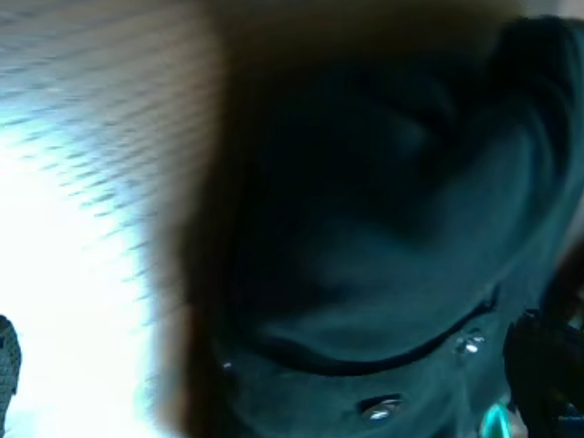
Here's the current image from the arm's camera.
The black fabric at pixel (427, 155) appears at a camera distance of 0.13 m.
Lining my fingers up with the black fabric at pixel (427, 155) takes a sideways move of 0.04 m to the right.
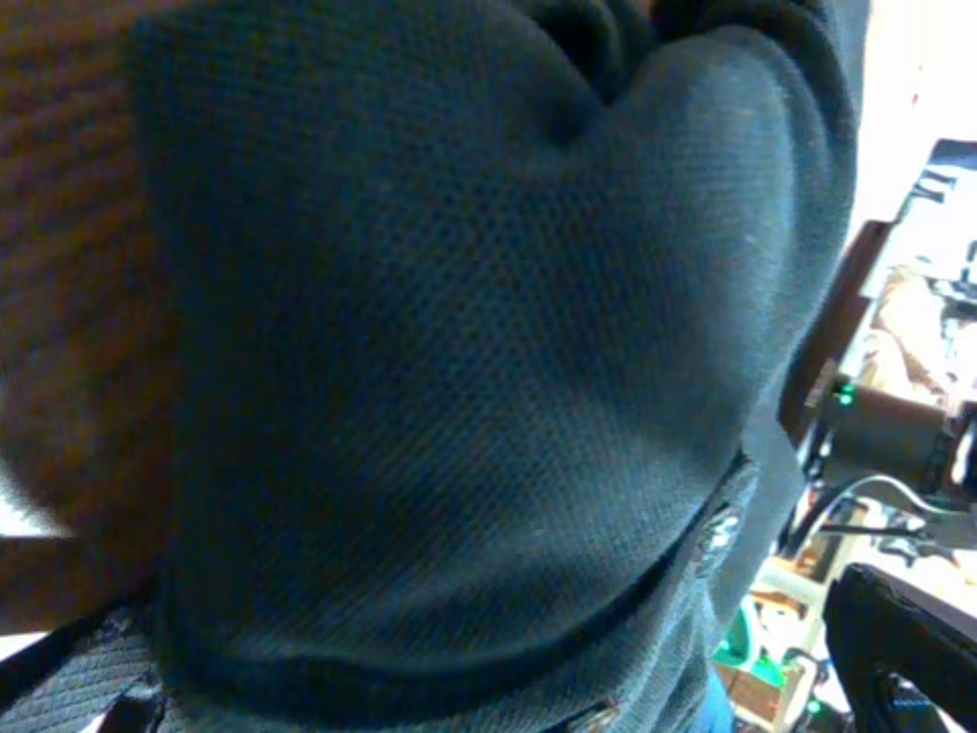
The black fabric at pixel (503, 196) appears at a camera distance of 0.06 m.
